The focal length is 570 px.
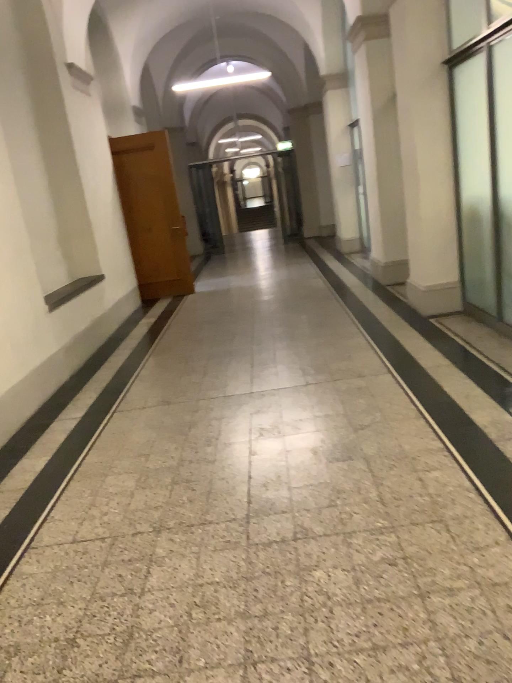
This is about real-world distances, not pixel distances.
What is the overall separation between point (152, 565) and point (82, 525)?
54cm

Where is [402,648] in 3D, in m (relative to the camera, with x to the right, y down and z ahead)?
(0.44, 0.94, 1.73)

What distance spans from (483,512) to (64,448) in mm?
2497

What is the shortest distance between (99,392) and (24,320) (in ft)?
2.64

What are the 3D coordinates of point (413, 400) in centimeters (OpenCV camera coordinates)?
(98, 38, 356)

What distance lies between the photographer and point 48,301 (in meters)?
4.97

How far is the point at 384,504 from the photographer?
8.17ft

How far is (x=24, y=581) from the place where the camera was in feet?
7.67

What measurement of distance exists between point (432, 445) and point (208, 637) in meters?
1.57

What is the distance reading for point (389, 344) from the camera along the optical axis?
4.72 m

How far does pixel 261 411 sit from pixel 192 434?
0.50m

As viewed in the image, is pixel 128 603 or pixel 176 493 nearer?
pixel 128 603

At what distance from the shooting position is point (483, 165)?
441 centimetres

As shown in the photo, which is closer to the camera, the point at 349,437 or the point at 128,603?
the point at 128,603

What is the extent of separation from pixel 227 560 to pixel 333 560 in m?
0.42

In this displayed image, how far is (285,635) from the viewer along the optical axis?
6.07ft

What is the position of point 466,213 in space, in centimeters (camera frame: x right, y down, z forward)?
(180, -108, 489)

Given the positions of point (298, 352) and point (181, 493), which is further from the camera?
point (298, 352)

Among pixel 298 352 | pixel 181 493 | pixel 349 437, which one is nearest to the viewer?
pixel 181 493

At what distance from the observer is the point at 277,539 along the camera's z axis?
2.36 meters

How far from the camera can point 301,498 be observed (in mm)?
2629

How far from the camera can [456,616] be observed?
1828mm

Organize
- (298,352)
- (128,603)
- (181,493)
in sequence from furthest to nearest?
(298,352), (181,493), (128,603)
